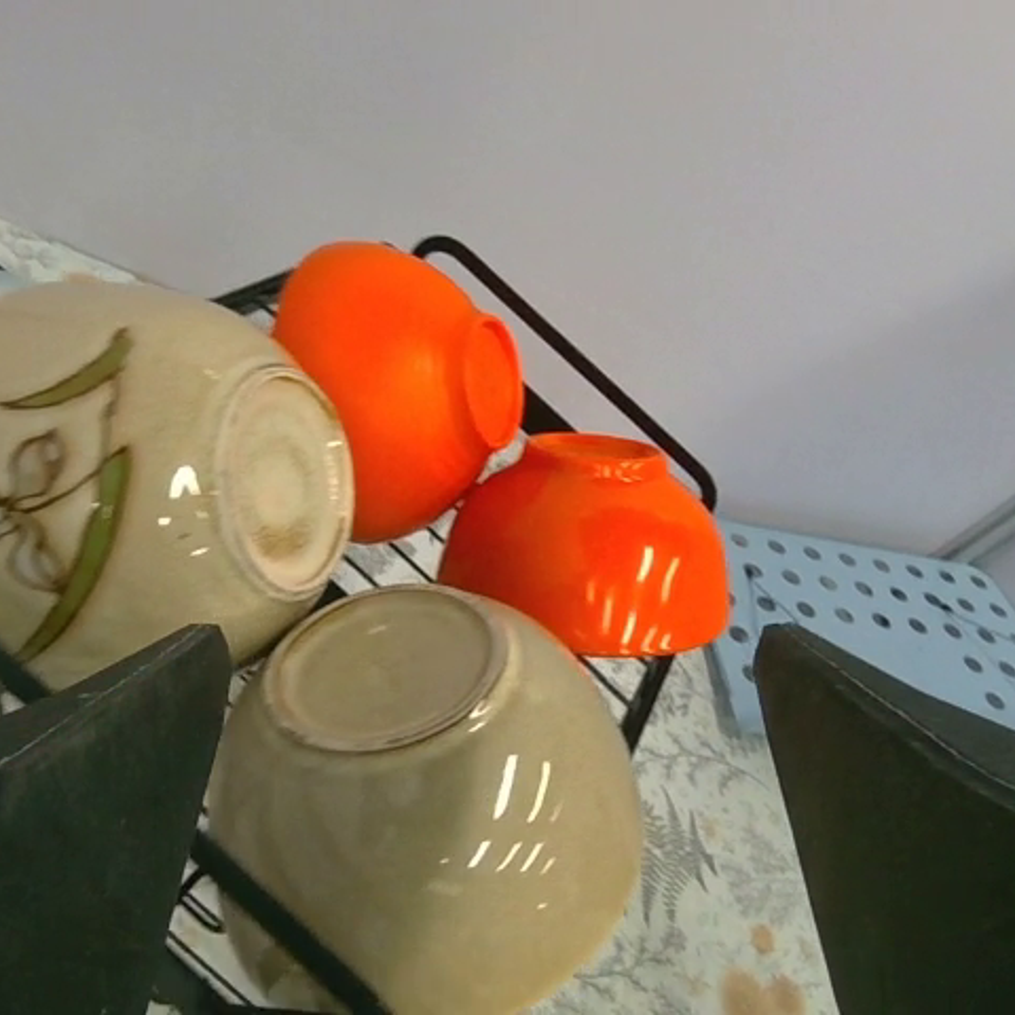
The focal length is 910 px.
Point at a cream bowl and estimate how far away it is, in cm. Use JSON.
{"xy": [428, 813], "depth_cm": 18.8}
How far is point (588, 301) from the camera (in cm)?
73.2
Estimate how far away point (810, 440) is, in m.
0.880
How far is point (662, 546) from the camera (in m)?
0.310
